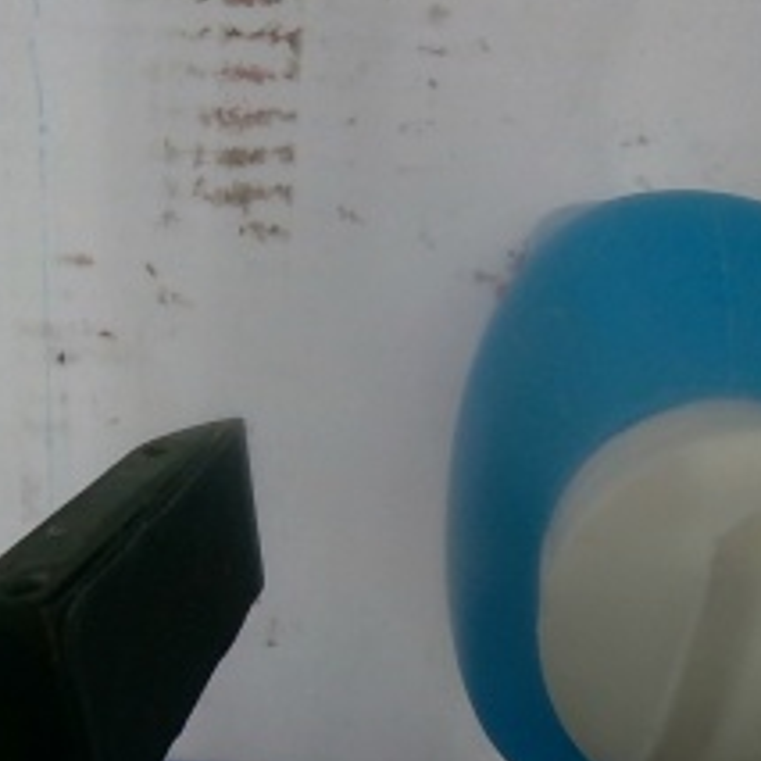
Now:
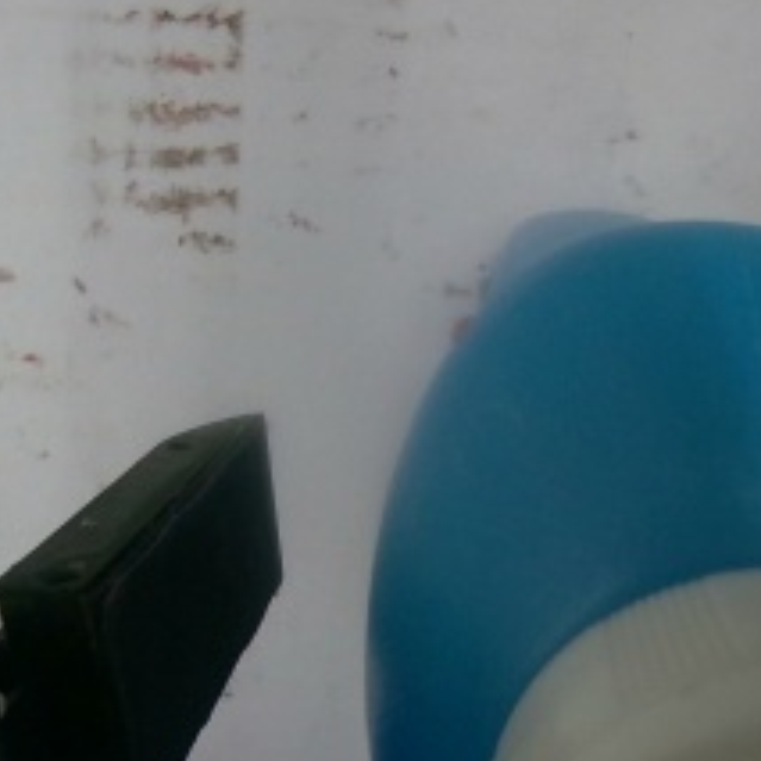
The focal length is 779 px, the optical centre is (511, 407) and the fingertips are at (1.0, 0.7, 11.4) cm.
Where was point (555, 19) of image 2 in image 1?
[576, 37]
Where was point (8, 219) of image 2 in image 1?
[90, 210]
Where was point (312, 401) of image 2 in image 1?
[353, 378]
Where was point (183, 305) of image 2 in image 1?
[242, 288]
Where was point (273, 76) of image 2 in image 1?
[326, 86]
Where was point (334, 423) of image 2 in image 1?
[371, 398]
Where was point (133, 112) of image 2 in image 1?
[203, 117]
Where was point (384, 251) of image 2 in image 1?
[421, 241]
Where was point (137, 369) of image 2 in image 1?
[199, 345]
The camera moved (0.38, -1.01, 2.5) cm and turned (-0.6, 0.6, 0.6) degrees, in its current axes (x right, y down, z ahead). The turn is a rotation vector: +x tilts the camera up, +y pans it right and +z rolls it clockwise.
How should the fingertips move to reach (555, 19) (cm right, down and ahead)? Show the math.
In image 1: (576, 37)
Lens distortion: small
With the camera's turn undone = (576, 37) rotated by (0.6, -0.6, -0.6) degrees = (564, 27)
Shift in x = 564 - 555 = 9 px, too small to triangulate
Depth by eye ≈ 19.4 cm
Right of the camera = (x - centre x) · depth / focal length = (555 - 511) · 19.4 / 779 = 1.1 cm
Down from the camera = (y - centre y) · depth / focal length = (19 - 407) · 19.4 / 779 = -9.7 cm
Offset = (right, down, depth) - fingertips = (1.1, -9.7, 19.4) - (1.0, 0.7, 11.4) = (0.1, -10.4, 8.0) cm
Between the fingers? no
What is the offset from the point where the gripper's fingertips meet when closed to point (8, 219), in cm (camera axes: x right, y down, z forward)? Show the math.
In image 1: (90, 210)
Lens distortion: small
With the camera's turn undone = (90, 210) rotated by (0.6, -0.6, -0.6) degrees = (76, 205)
Shift in x = 76 - 8 = 68 px
Pixels from centre = 76 - 511 = -435 px
Depth = (focal length · move right - pixels from centre · move ahead) / shift = (779 · 0.38 - (-435) · 2.5) / 68 = (296.02 - (-1087.5)) / 68 = 1383.52 / 68 = 20.3 cm
Right of the camera = (x - centre x) · depth / focal length = (8 - 511) · 20.3 / 779 = -13.1 cm
Down from the camera = (y - centre y) · depth / focal length = (219 - 407) · 20.3 / 779 = -4.9 cm
Offset = (right, down, depth) - fingertips = (-13.1, -4.9, 20.3) - (1.0, 0.7, 11.4) = (-14.1, -5.6, 8.9) cm
Between the fingers? no
